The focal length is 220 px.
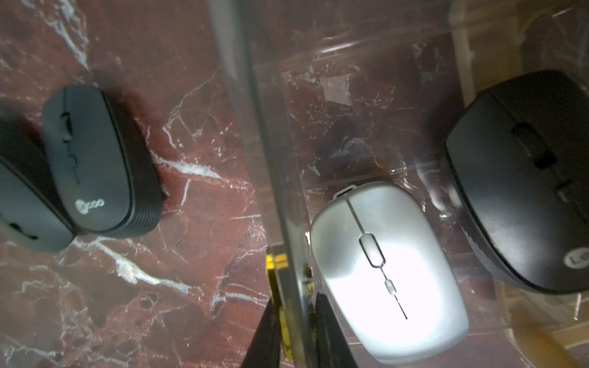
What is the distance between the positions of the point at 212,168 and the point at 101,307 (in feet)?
0.59

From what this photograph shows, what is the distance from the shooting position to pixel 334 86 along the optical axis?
0.424ft

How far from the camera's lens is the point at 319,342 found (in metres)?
0.07

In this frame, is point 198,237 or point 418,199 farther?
point 198,237

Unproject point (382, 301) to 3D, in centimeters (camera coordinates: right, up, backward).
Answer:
(4.3, -5.3, -10.5)

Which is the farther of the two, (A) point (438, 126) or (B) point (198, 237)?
(B) point (198, 237)

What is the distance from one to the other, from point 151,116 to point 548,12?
0.23 metres

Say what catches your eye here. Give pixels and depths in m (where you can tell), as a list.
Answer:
- silver mouse (387, 275): 0.103 m
- black mouse (537, 188): 0.091 m
- clear drawer (257, 129)

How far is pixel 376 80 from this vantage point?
4.94 inches

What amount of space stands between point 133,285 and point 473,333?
0.29 metres

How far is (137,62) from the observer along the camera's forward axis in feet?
0.45

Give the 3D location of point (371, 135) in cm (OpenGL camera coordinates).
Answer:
(4.9, 2.9, -13.5)

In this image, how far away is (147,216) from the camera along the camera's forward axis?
0.494ft

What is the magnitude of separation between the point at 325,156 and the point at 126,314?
23.1 cm

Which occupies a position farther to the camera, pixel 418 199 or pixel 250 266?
pixel 250 266

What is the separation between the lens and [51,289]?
0.21 metres

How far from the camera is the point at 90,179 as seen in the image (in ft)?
0.44

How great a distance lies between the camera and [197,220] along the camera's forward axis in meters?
0.17
